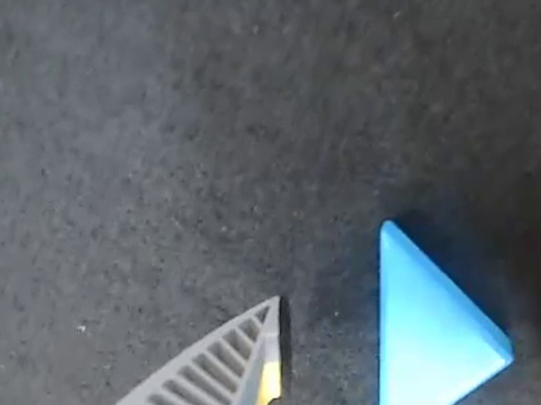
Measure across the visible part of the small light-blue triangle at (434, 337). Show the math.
Physical size ≈ 2.4 cm
Opposite edges: (378, 337), (508, 337)
Size in the image = 508 − 378 = 130 px
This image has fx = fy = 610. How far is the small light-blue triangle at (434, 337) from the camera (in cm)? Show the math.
Distance from the camera = focal length × physical size / size in the image = 610 × 2.4 / 130 = 11.3 cm
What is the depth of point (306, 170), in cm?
11.3
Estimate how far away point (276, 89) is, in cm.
10.9
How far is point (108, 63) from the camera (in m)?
0.115
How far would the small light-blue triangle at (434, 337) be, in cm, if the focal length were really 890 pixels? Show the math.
Distance from the camera = focal length × physical size / size in the image = 890 × 2.4 / 130 = 16.4 cm
